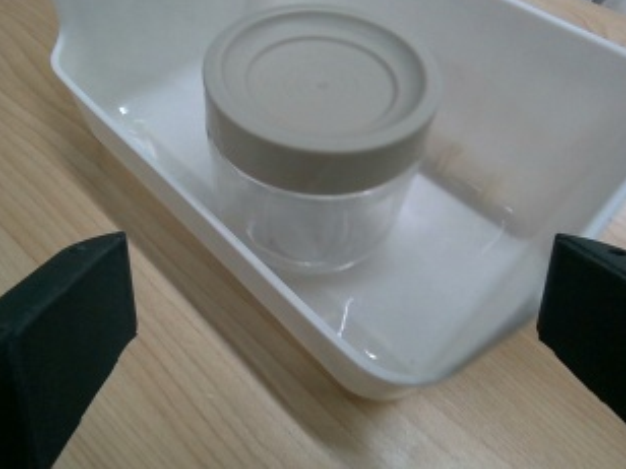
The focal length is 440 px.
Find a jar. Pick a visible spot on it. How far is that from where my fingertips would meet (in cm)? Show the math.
Where the fingertips would meet: pixel (330, 250), depth ~ 11.2 cm
Jar: pixel (322, 84), depth ~ 15.0 cm
Forward = object depth - fingertip depth = 15.0 - 11.2 = 3.8 cm
Right of the fingertips ~ 0.0 cm
Down from the fingertips ~ -5.4 cm
Total distance = sqrt(forward**2 + right**2 + down**2) = sqrt(3.8**2 + 0.0**2 + (-5.4)**2) = 6.6 cm
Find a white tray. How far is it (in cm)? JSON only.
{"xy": [564, 116], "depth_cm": 18.3}
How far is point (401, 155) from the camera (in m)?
0.134
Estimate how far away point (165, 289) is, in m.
0.196
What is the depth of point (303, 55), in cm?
15.8
